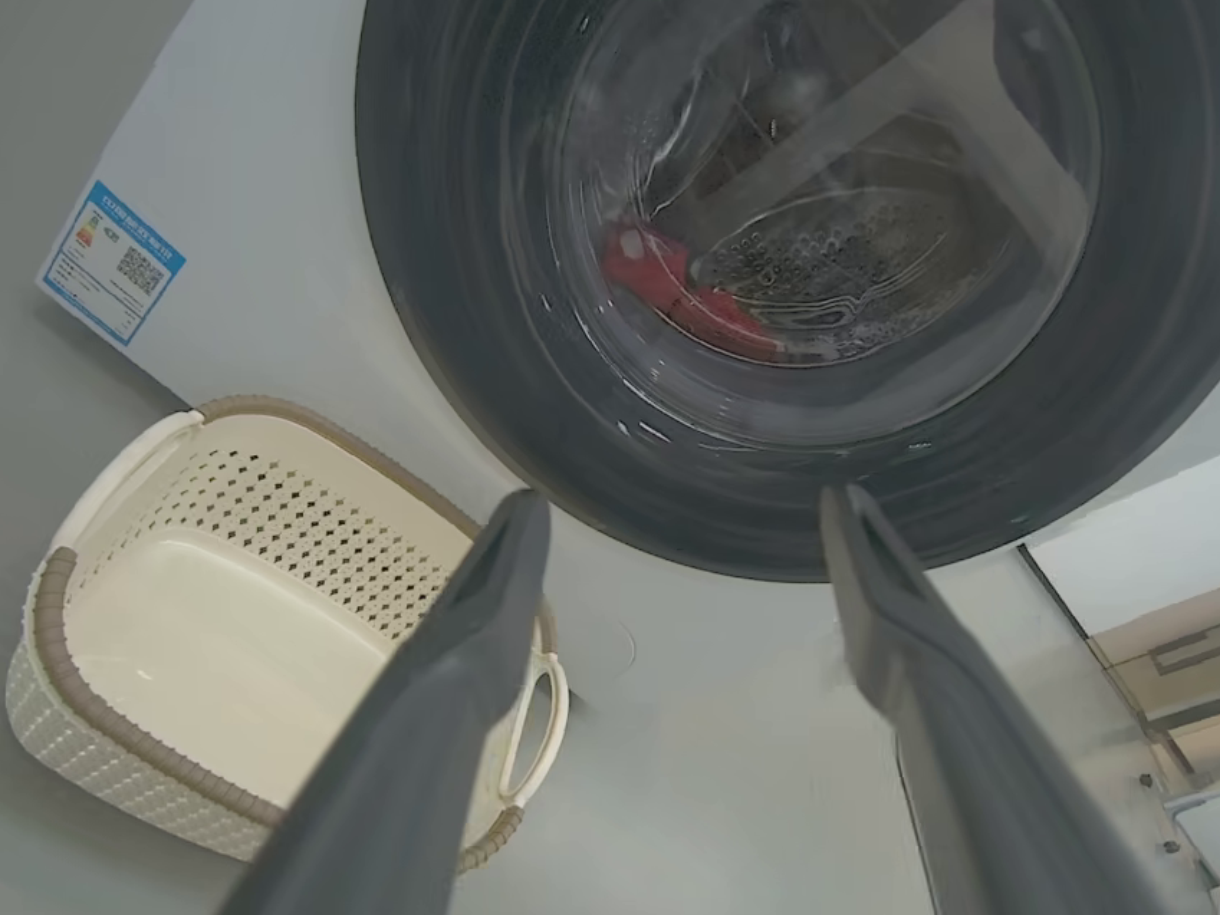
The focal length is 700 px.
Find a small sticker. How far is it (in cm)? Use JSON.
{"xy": [114, 266], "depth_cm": 40.4}
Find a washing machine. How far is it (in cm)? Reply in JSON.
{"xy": [982, 170], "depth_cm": 35.9}
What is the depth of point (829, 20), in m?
0.337
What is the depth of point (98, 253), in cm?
39.9
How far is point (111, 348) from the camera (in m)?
0.461
